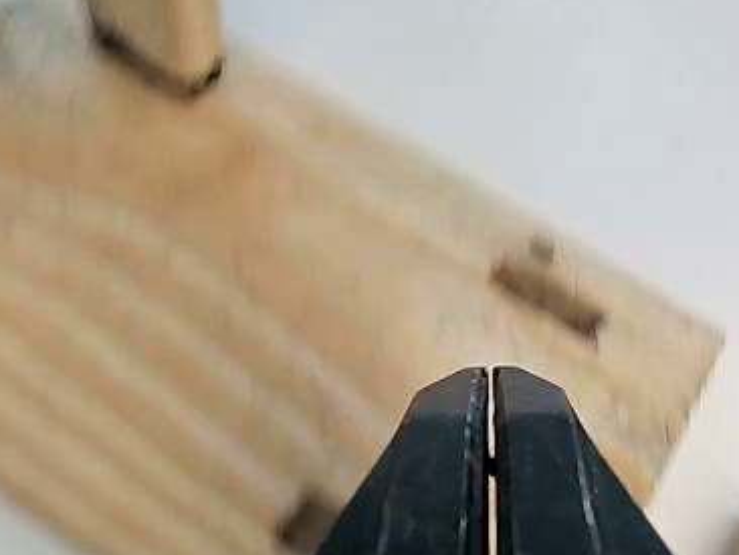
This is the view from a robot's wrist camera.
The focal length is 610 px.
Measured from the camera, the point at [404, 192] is 23 centimeters away.
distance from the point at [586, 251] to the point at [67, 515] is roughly 18 centimeters
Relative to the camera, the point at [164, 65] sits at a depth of 24 centimeters.
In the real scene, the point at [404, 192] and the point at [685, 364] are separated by 12 centimeters, point to point.
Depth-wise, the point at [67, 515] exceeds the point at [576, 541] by 10 centimeters.
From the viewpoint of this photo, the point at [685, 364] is 19 centimeters away.
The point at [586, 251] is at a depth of 22 centimeters.
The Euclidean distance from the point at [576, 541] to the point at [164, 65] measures 22 centimeters.
